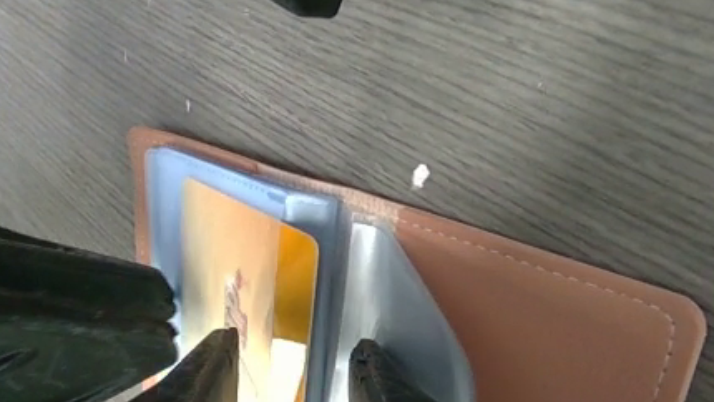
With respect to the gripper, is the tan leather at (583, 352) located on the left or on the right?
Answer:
right
